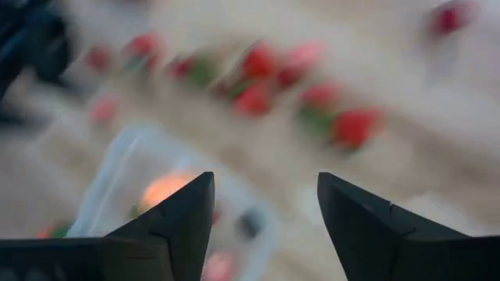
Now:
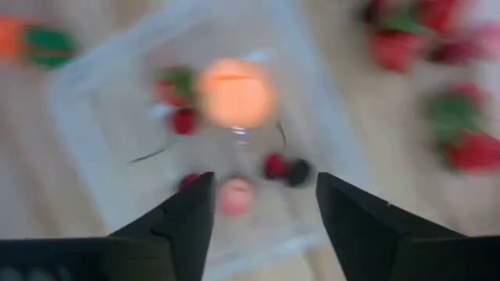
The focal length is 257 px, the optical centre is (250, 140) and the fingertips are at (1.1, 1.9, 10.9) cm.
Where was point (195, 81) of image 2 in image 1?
[139, 208]
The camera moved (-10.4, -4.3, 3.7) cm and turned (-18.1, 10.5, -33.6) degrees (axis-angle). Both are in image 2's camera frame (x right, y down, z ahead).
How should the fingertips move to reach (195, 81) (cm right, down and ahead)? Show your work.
Match in image 1: (139, 208)
Lens distortion: small
With the camera's turn undone = (139, 208) rotated by (18.1, -10.5, 33.6) degrees = (81, 37)
Parallax in x = 81 - 195 = -114 px
Pixels from centre = 81 - 250 = -169 px
Depth = (focal length * move right - pixels from centre * move ahead) / parallax = (257 * (-10.4) - (-169) * 3.7) / (-114) = (-2672.8 - (-625.3)) / (-114) = -2047.5 / (-114) = 18.0 cm
Right of the camera = (x - centre x) * depth / focal length = (195 - 250) * 18.0 / 257 = -3.9 cm
Down from the camera = (y - centre y) * depth / focal length = (81 - 140) * 18.0 / 257 = -4.1 cm
From the fingertips = (right, down, depth) - fingertips = (-3.9, -4.1, 18.0) - (1.1, 1.9, 10.9) = (-5.0, -6.0, 7.1) cm
Between the fingers? no
